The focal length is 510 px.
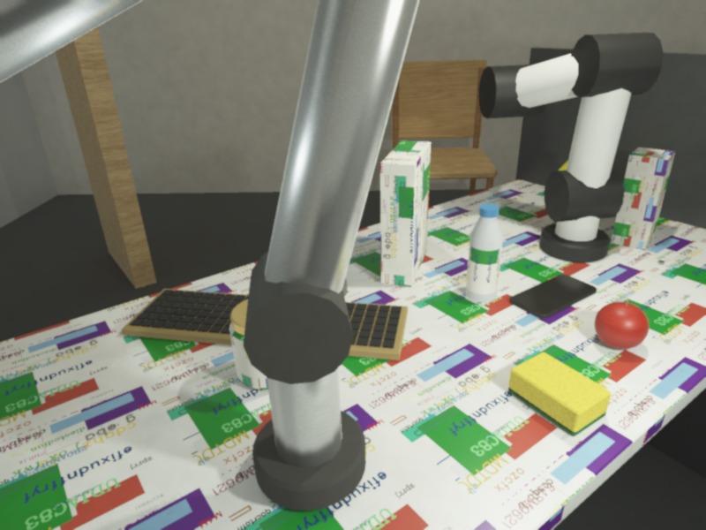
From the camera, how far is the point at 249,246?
259.9cm

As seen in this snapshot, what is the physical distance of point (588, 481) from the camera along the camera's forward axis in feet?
1.743

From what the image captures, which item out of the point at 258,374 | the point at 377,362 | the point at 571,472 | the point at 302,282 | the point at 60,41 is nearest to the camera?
the point at 60,41

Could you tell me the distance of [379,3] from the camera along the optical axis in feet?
1.102

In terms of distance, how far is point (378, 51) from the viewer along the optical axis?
35.1 centimetres

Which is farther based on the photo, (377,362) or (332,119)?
(377,362)

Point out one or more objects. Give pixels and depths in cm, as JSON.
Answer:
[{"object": "sponge", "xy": [559, 393], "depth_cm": 59.8}, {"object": "phone", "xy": [552, 296], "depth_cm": 85.2}, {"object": "box", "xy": [404, 211], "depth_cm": 85.0}]

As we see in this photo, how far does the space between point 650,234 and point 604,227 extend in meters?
0.120

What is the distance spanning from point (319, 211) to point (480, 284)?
514 mm

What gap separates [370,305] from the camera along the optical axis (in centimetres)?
82.7

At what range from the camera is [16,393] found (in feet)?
2.238

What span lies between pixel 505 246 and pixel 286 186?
0.748 metres

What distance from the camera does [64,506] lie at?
521 millimetres

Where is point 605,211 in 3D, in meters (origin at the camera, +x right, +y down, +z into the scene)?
(0.471, -0.100, 0.950)

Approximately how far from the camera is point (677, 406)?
25.17 inches

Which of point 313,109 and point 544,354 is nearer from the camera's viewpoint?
point 313,109

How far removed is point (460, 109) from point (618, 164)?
1241 millimetres

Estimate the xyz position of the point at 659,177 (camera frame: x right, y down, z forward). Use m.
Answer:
(0.574, -0.164, 0.953)
